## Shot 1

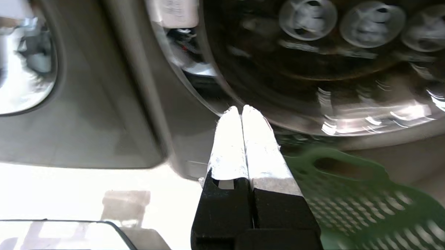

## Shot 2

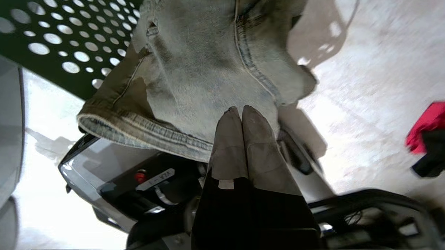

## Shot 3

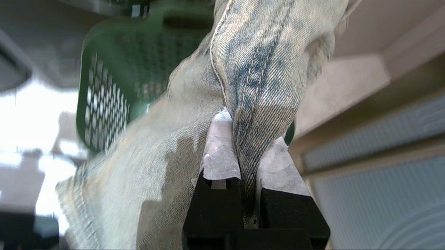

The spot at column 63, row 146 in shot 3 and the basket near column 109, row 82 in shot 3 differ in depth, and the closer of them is the basket near column 109, row 82 in shot 3.
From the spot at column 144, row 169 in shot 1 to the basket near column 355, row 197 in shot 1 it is 59.0 cm.
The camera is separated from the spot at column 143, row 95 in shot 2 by 33.4 cm.
